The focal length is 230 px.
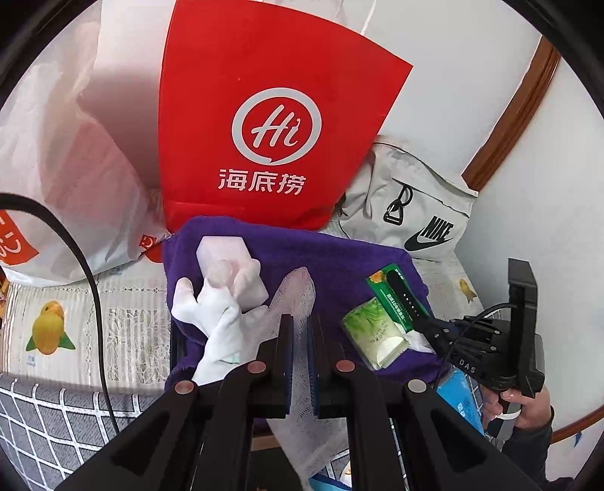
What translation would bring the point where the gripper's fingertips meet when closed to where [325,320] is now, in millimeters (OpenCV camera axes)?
(33, 34, 141)

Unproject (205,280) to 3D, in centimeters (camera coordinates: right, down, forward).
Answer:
(-7.3, 1.4, 17.1)

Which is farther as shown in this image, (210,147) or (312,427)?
(210,147)

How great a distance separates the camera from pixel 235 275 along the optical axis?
19.7 centimetres

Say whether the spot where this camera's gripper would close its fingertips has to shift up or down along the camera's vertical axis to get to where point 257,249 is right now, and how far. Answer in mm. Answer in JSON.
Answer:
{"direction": "up", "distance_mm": 50}

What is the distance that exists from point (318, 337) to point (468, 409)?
10.60 inches

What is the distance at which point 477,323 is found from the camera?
21.7 cm

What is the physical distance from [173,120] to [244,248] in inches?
6.06

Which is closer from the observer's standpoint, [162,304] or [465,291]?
[162,304]

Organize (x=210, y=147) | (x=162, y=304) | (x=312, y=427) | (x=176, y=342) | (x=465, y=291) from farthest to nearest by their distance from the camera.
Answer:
1. (x=465, y=291)
2. (x=162, y=304)
3. (x=210, y=147)
4. (x=176, y=342)
5. (x=312, y=427)

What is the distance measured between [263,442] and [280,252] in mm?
219

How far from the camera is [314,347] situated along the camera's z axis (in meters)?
0.095

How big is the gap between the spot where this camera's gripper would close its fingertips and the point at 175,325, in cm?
12.0

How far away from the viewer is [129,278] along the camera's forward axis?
214 millimetres

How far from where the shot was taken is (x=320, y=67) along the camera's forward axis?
14.5cm

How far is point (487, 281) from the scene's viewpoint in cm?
52.1

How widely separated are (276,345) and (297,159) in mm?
197

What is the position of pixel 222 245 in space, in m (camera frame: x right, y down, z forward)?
(-0.079, -0.018, 0.233)

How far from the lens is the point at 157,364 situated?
0.180 metres

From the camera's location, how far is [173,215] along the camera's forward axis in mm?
248

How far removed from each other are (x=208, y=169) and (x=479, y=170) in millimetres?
686

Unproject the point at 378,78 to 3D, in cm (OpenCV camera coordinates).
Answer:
(7.7, -17.7, 16.1)

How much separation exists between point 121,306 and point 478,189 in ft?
2.743

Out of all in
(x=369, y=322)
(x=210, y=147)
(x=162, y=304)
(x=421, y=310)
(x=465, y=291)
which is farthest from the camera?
(x=465, y=291)

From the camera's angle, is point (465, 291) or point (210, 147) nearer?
point (210, 147)

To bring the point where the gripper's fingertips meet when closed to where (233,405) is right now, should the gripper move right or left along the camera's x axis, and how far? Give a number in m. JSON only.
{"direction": "left", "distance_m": 0.018}

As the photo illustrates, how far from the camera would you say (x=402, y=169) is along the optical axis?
0.980 ft
